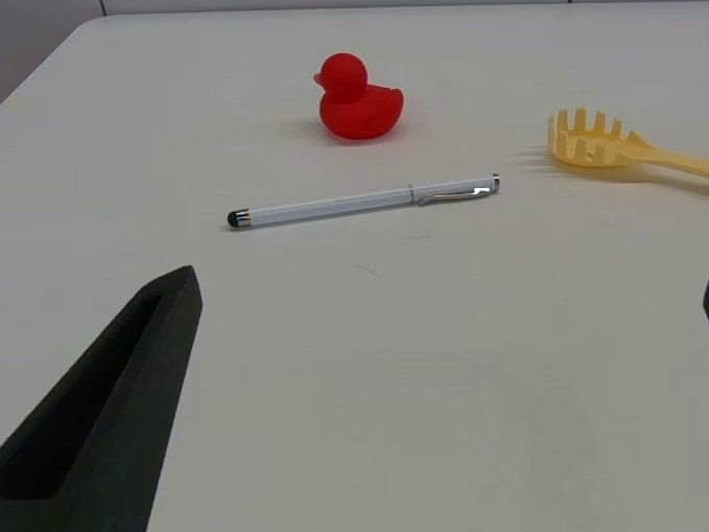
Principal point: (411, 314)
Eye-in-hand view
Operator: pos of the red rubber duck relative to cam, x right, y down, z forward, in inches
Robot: (-1.1, -4.7, 15.3)
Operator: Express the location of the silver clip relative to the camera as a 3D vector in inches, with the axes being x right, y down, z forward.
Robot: (1.4, -2.5, 13.9)
